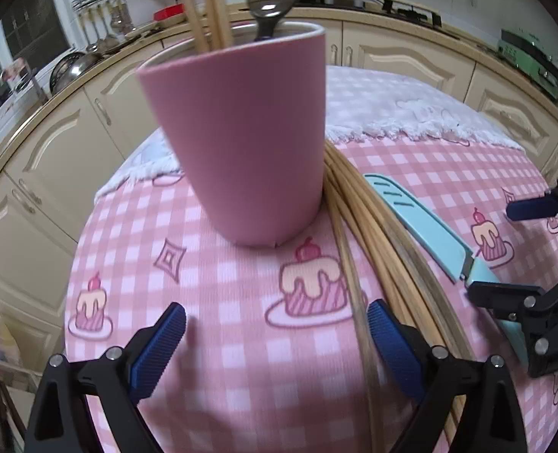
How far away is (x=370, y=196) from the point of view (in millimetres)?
147

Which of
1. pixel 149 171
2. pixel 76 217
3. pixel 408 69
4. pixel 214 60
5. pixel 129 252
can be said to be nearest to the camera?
pixel 214 60

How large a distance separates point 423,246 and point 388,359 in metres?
0.079

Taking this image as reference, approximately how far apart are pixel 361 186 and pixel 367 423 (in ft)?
0.476

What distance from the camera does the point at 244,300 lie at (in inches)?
4.86

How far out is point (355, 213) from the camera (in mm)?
144

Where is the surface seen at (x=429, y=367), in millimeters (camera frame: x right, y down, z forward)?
(54, 49, 59)

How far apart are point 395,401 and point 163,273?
156 mm

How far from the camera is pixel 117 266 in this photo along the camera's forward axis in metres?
0.141

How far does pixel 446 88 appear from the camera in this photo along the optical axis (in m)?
0.475

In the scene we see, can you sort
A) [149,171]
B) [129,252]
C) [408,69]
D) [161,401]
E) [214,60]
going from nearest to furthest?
[214,60] < [161,401] < [129,252] < [149,171] < [408,69]

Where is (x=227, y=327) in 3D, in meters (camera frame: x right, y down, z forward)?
(-0.027, 0.054, 0.115)

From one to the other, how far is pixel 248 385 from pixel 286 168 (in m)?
0.106

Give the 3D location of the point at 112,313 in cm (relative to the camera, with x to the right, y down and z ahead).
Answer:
(-11.2, 5.7, 12.1)

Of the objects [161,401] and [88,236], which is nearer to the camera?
[161,401]

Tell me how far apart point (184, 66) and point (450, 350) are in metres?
0.169

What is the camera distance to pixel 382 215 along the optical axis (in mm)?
139

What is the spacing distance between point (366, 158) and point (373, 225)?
70mm

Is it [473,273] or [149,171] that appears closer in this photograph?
[473,273]

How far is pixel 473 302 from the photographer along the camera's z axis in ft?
0.346

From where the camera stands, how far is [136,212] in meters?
0.167

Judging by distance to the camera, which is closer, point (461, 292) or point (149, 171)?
point (461, 292)

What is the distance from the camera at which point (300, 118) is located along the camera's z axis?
83 millimetres
